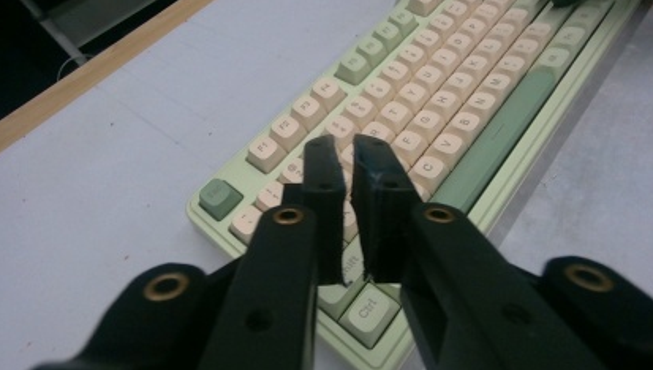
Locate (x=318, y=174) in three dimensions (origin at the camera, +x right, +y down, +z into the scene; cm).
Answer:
(-0.2, -0.3, 8.9)

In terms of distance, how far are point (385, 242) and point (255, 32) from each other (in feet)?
1.052

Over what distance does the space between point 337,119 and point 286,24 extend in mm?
187

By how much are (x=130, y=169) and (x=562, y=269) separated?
285 mm

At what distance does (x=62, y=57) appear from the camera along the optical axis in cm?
133.7

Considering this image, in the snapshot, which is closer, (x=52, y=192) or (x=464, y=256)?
(x=464, y=256)

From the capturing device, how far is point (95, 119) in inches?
12.34

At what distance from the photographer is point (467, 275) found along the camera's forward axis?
60 mm

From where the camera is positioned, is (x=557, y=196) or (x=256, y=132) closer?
(x=557, y=196)

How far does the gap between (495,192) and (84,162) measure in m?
0.308

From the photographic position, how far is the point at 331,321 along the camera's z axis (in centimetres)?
15.3

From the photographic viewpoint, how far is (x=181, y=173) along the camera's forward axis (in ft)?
0.837

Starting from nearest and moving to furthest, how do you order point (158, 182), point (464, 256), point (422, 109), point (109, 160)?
1. point (464, 256)
2. point (422, 109)
3. point (158, 182)
4. point (109, 160)

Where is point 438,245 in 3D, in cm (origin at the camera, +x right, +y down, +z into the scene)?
(2.2, 1.2, 6.8)

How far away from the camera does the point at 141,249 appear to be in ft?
0.733

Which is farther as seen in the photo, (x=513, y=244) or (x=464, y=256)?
(x=513, y=244)

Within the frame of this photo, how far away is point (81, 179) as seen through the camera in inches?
10.71

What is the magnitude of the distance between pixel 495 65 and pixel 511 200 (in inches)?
3.51

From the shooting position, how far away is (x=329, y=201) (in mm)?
82

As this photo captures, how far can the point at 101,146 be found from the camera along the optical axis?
0.953ft

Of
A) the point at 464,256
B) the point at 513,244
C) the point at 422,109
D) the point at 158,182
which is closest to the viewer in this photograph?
the point at 464,256

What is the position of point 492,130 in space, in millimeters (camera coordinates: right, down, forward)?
(91, -30, 188)

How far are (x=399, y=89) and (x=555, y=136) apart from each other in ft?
0.330
